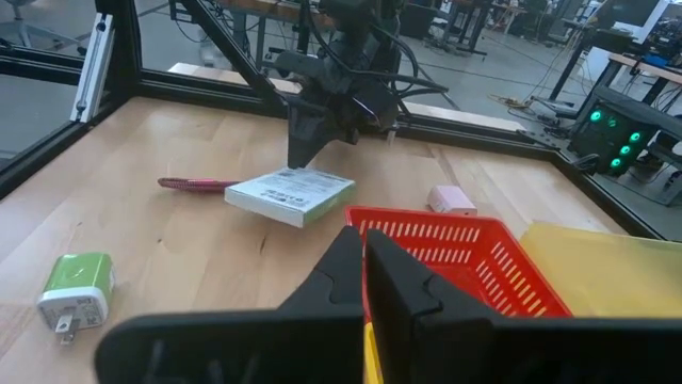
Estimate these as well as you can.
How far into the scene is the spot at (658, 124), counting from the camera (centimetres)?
262.1 cm
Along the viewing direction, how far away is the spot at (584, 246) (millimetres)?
327 mm
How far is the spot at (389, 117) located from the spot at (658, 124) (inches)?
128.5 in
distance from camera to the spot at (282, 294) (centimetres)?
27.9 cm
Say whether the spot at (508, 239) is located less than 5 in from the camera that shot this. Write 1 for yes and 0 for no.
0
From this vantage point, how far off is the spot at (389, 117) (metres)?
0.408 m
